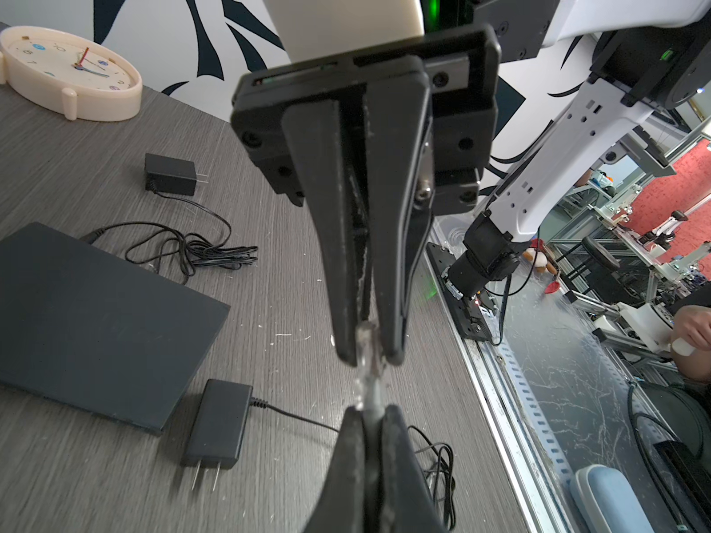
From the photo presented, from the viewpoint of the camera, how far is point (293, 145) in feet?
0.315

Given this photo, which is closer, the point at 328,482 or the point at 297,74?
the point at 328,482

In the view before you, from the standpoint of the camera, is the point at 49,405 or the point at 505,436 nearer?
the point at 49,405

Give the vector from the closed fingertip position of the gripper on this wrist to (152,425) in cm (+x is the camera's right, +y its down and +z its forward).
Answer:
(-13.6, 4.9, 10.9)

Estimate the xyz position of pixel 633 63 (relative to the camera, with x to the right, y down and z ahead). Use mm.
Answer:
(279, -191, 276)

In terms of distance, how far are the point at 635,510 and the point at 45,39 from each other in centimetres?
88.3

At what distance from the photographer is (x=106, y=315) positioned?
23.2cm

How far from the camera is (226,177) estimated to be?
0.432 metres

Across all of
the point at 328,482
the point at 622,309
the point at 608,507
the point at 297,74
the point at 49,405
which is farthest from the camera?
the point at 622,309

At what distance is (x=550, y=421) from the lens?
17.22 inches

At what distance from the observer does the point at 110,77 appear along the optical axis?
394 mm

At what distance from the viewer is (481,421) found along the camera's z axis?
0.379m

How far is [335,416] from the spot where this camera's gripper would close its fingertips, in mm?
217

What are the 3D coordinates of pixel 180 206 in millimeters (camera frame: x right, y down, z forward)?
(-206, -68, 361)

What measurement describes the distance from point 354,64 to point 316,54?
0.022 meters

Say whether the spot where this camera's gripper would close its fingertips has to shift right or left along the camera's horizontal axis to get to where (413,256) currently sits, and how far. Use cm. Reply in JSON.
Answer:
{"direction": "right", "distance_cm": 2.0}

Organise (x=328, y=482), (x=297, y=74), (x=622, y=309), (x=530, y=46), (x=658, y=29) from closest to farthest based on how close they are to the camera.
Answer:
(x=328, y=482)
(x=297, y=74)
(x=530, y=46)
(x=658, y=29)
(x=622, y=309)

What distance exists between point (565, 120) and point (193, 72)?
588 millimetres

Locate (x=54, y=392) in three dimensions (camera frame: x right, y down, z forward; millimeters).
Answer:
(-181, 71, 194)

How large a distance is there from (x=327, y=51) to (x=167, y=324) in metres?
0.228

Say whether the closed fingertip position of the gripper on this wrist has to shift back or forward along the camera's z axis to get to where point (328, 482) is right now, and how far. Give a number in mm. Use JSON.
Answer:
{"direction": "back", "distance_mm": 30}

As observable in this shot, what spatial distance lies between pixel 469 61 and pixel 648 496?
65.3cm

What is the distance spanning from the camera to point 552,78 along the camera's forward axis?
60.1 centimetres

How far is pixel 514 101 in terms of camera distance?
0.627 metres

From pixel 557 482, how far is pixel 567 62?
0.707 metres

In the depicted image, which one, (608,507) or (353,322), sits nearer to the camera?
(353,322)

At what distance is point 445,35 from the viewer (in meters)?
0.098
